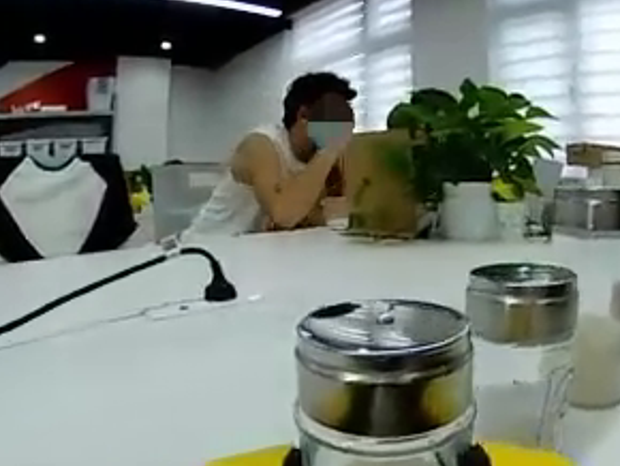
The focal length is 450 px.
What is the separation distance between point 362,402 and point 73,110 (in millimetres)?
5158

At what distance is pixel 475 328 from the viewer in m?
0.15

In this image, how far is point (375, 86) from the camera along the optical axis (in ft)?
10.98

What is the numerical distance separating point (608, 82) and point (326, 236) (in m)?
1.93

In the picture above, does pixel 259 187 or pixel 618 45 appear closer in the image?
pixel 259 187

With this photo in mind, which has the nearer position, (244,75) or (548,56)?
(548,56)

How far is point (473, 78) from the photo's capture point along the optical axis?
2605 mm

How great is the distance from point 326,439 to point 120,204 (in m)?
1.22

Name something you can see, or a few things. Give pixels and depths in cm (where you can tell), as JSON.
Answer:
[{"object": "black cable", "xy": [13, 321]}, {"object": "seasoning bottle", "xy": [383, 454], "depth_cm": 8.7}, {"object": "potted plant", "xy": [473, 152], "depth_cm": 86.7}]

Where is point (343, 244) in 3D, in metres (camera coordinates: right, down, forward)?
(0.069, 0.024, 0.937)

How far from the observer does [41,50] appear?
13.212 feet

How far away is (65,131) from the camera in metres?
4.18

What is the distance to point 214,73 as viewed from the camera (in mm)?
5491

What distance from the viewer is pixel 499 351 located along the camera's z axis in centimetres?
14.2

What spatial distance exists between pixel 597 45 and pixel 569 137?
566mm

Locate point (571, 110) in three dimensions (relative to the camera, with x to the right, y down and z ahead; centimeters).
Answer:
(141.6, -70.6, 211.7)

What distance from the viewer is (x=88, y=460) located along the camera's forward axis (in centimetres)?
18.2

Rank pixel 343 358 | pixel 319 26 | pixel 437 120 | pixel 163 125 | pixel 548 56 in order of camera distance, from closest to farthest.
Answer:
pixel 343 358 → pixel 437 120 → pixel 548 56 → pixel 319 26 → pixel 163 125
